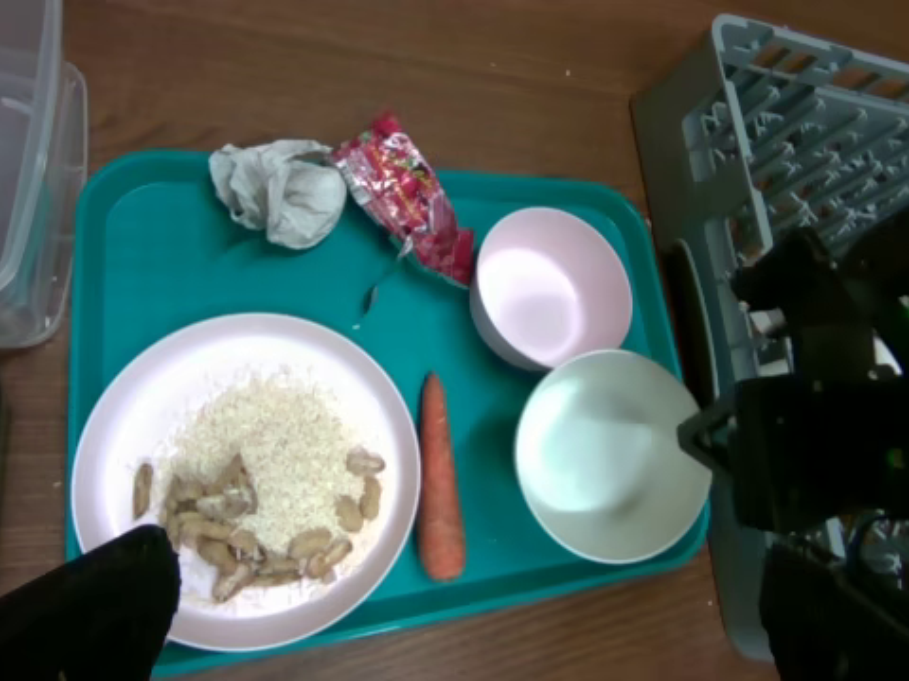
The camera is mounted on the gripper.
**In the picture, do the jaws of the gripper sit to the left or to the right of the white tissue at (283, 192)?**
Right

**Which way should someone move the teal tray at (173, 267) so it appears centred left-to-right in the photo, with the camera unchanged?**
Right

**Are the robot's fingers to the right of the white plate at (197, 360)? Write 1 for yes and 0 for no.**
1

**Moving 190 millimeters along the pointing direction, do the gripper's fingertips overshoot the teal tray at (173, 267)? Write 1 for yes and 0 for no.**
0

